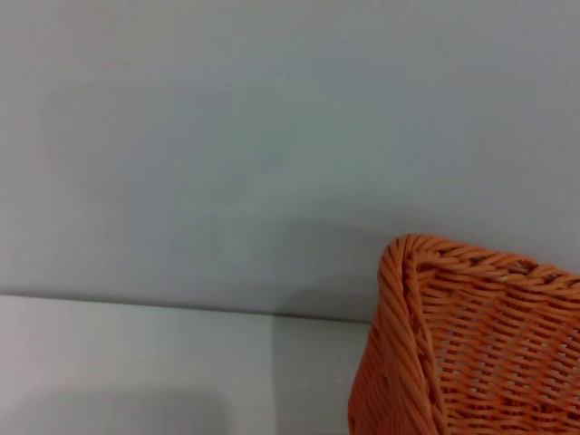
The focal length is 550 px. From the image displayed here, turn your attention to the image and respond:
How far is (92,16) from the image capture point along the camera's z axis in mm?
246

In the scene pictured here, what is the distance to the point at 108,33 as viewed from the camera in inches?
9.84

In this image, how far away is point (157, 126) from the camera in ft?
0.94

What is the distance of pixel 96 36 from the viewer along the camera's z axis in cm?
25.0
